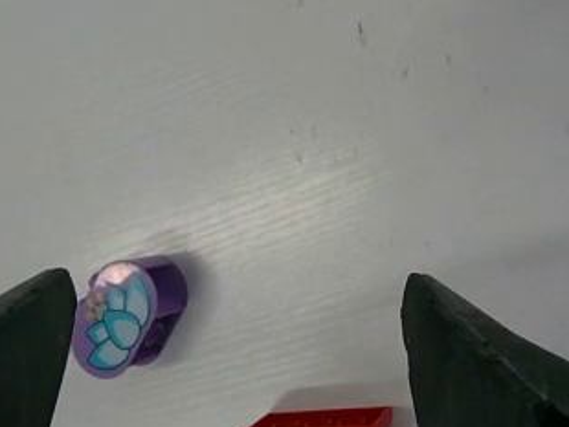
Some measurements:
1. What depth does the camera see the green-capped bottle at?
I don't see any green-capped bottle in this image.
2. Where in the image can you see a purple round brick?
[131, 314]
